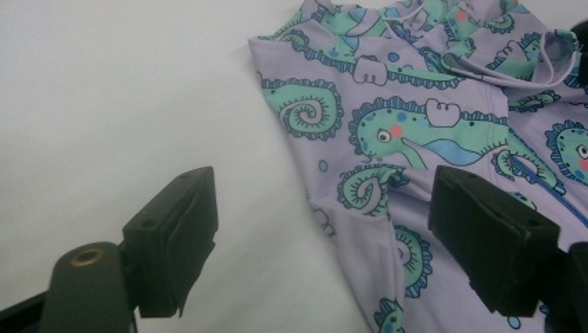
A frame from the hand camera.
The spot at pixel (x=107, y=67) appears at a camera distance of 18.0 cm.
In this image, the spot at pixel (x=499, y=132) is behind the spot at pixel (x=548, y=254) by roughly 12.8 cm.
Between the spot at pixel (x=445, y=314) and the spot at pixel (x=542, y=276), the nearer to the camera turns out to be the spot at pixel (x=542, y=276).
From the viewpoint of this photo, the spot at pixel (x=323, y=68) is 19.2 cm away.
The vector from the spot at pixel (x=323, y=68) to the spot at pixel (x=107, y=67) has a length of 13.3 cm.
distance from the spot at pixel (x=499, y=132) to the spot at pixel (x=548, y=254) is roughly 15.5 cm
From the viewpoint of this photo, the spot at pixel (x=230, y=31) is 21.1 cm away.
